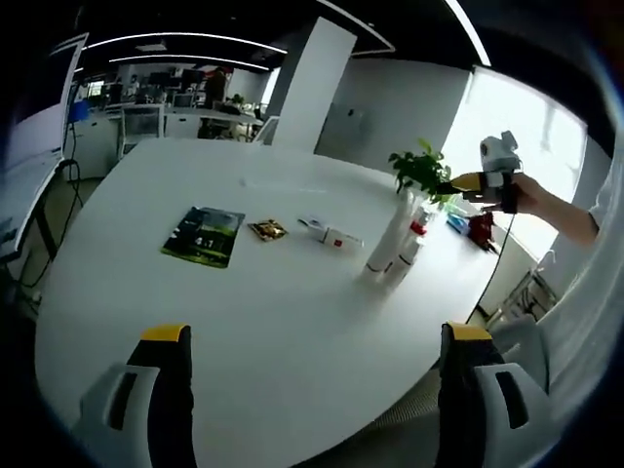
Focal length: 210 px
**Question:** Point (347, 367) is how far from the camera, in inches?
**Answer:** 8.5in

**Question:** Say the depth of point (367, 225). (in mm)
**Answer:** 583mm

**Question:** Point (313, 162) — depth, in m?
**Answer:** 1.039m

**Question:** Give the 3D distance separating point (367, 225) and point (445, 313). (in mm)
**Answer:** 326mm

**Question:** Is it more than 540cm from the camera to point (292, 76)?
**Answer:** No

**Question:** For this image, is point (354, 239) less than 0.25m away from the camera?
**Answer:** No

